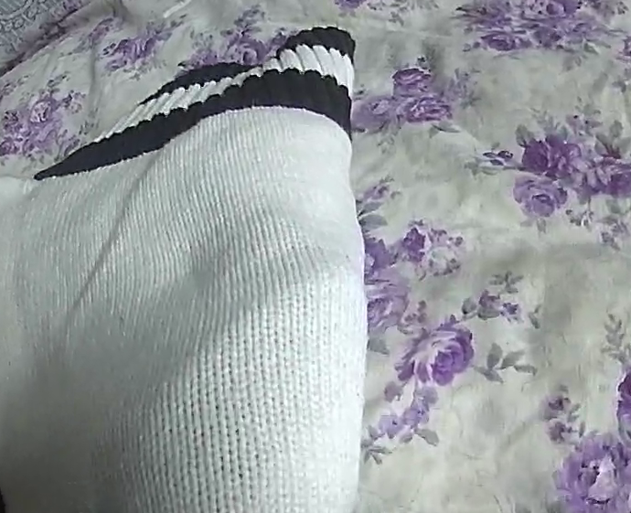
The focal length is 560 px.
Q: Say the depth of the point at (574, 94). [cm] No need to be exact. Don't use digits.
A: nineteen centimetres
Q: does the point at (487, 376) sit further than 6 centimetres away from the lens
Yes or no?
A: yes
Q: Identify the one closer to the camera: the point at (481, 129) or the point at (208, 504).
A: the point at (208, 504)
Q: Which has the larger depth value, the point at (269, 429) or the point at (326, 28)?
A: the point at (326, 28)
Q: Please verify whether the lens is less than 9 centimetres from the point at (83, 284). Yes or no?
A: no
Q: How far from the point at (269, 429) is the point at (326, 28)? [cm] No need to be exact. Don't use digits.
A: nineteen centimetres
